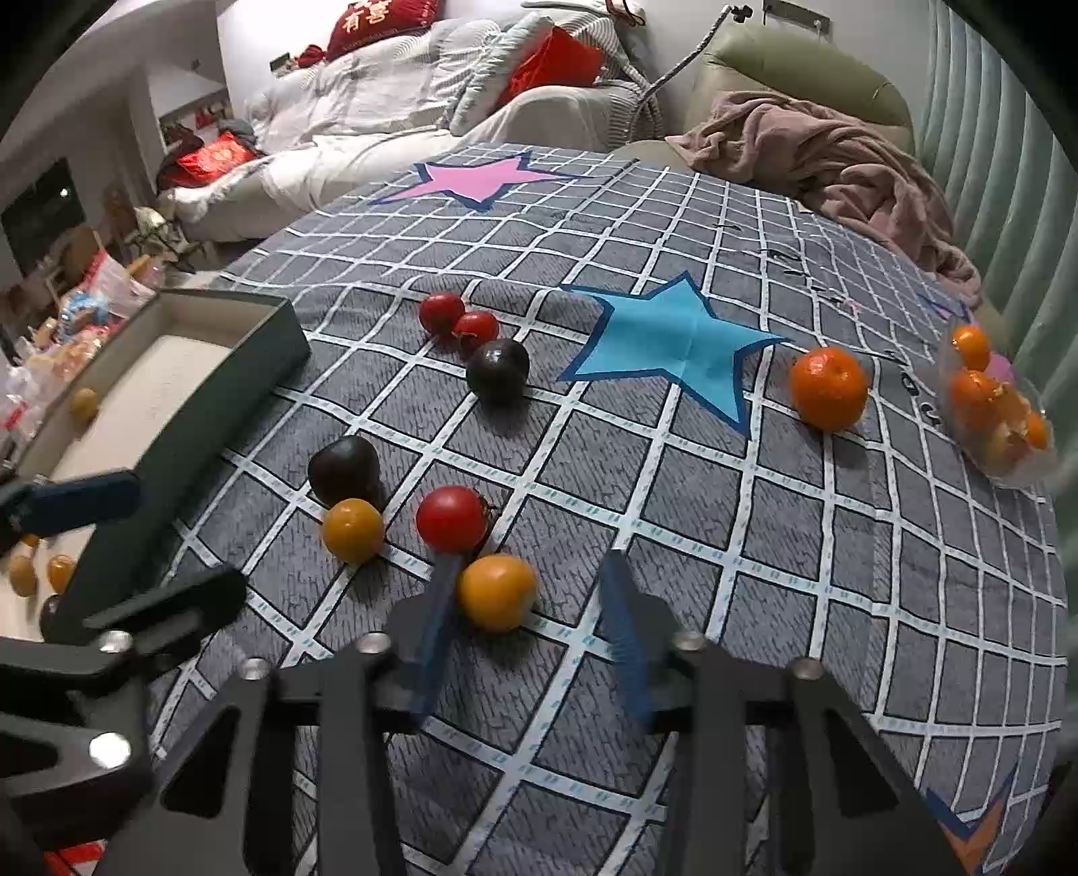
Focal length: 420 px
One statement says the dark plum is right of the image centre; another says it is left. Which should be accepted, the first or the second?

the second

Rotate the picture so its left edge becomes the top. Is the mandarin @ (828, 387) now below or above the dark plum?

below

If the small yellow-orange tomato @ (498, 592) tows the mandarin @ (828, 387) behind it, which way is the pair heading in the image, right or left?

left

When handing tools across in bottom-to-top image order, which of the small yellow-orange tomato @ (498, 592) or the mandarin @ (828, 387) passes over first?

the small yellow-orange tomato

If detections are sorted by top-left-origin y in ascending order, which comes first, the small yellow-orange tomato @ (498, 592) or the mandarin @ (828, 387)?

the mandarin

